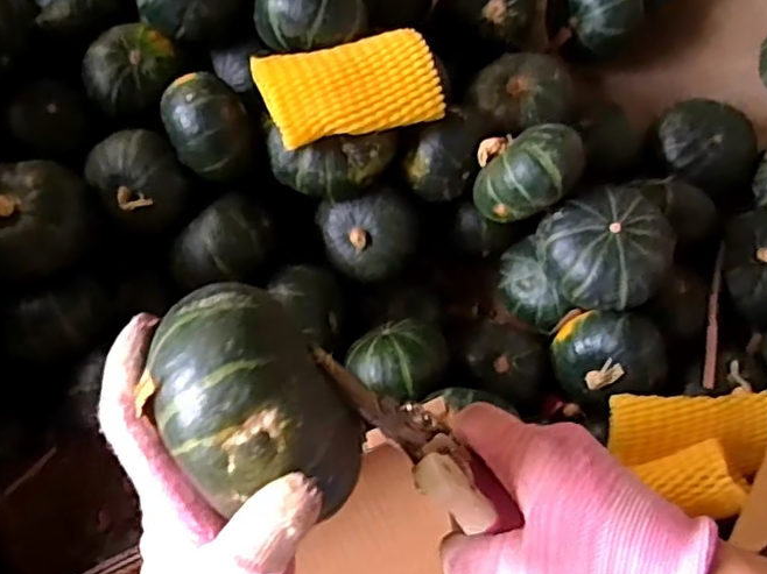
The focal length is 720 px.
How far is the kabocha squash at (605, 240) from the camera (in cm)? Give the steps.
Edge pixels: (535, 244), (676, 244)
Physical span ≈ 10.8 cm
Apparent span = 676 − 535 = 141 px
Depth = focal length × physical span / apparent span = 720 × 10.8 / 141 = 55.1 cm
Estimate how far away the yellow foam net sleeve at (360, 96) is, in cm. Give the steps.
Edge pixels: (265, 105), (438, 69)
Physical span ≈ 12.5 cm
Apparent span = √((438 − 265)² + (105 − 69)²) = 177 px
Depth = focal length × physical span / apparent span = 720 × 12.5 / 177 = 50.8 cm
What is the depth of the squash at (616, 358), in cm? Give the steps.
Edge pixels: (550, 359), (668, 359)
Physical span ≈ 9.3 cm
Apparent span = 668 − 550 = 118 px
Depth = focal length × physical span / apparent span = 720 × 9.3 / 118 = 56.7 cm
